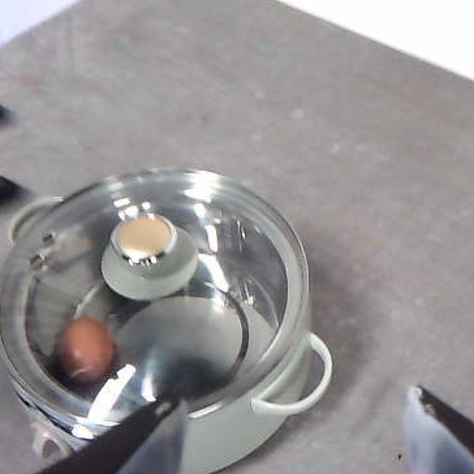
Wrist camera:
<question>Gripper needs to go left or right to reach the lid? Reply in plain English.</question>
<answer>I'm going with left.</answer>
<question>What lateral offset do the fingertips have to make up to be aligned with the egg? A rough figure will do. Reply in plain English.</question>
<answer>Around 17 cm to the left.</answer>
<question>Would moving the gripper 14 cm in its pointing direction leave it still before the egg?</question>
<answer>yes</answer>
<question>how far forward must the claw go to be level with the lid
A rough figure will do. Reply in plain English.</question>
<answer>27 cm.</answer>
